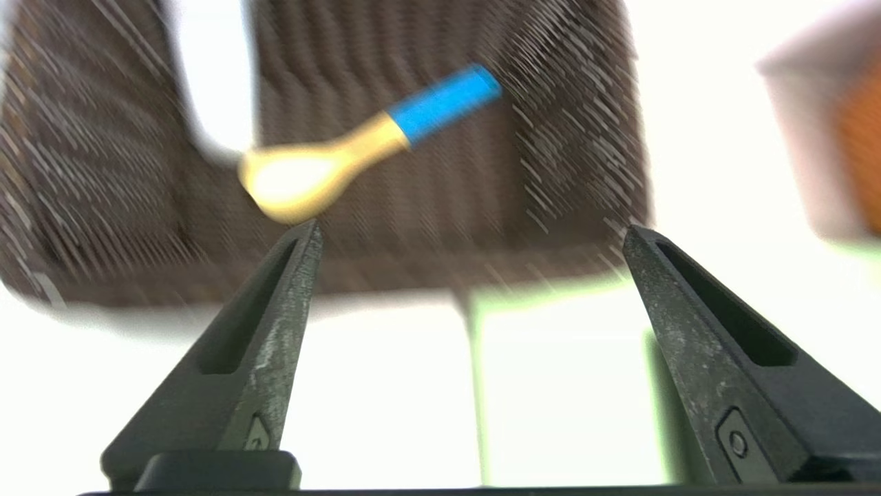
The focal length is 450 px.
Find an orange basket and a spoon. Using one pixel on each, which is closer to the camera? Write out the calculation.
Orange basket: at (860, 137), depth: about 35.0 cm
Spoon: at (330, 166), depth: about 30.0 cm
Comparison: 30.0 < 35.0
Closer: spoon
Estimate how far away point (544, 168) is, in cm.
30.1
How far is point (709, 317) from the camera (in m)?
0.088
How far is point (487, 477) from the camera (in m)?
0.273
